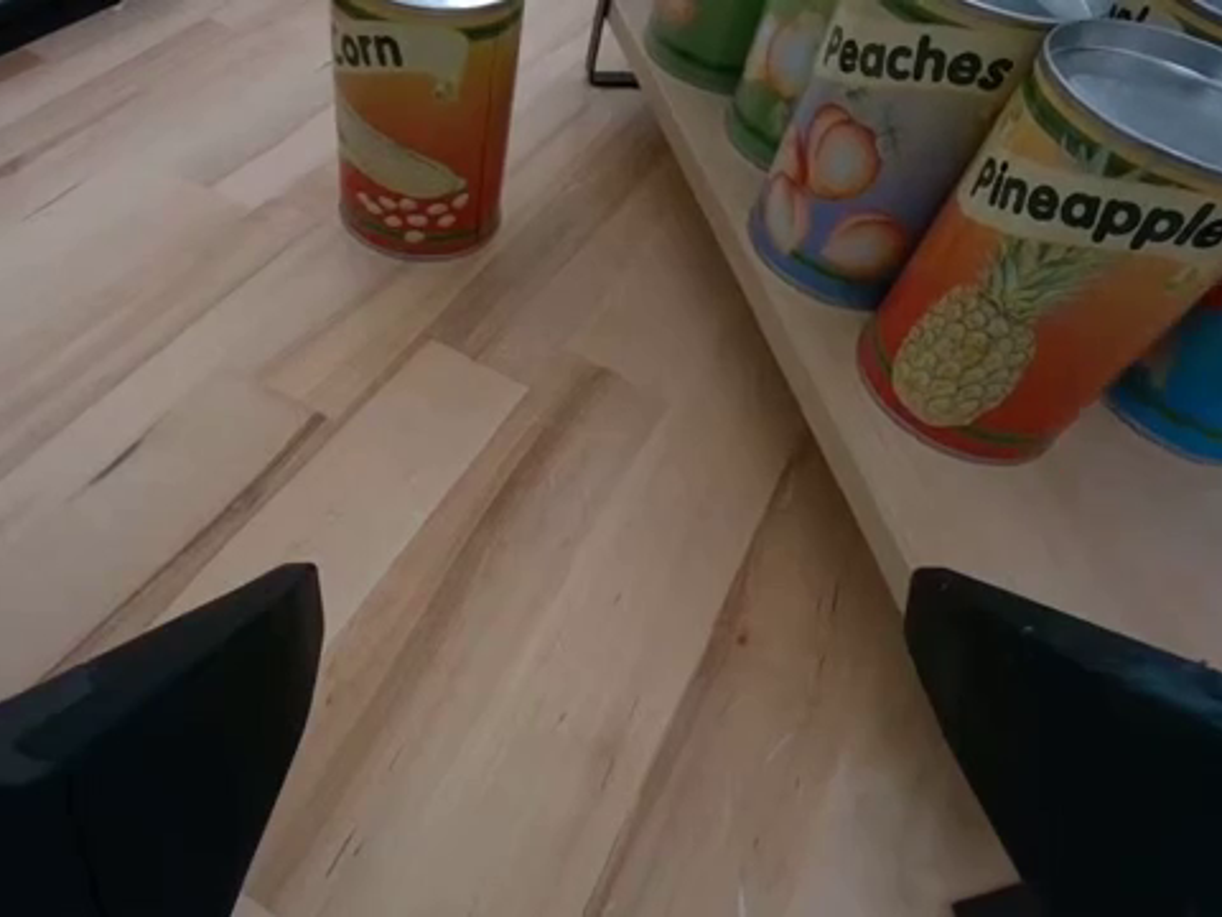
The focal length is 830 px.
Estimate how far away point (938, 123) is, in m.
0.228
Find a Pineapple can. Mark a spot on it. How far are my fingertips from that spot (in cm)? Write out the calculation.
Where the fingertips would meet: at (631, 610), depth ~ 11.0 cm
Pineapple can: at (1157, 149), depth ~ 17.2 cm
Ahead = object depth - fingertip depth = 17.2 - 11.0 = 6.2 cm
Right of the fingertips ~ 11.7 cm
Down from the fingertips ~ -8.6 cm
Straight-line distance = sqrt(ahead**2 + right**2 + down**2) = sqrt(6.2**2 + 11.7**2 + (-8.6)**2) = 15.8 cm
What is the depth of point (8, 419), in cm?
25.8
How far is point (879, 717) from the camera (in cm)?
24.7
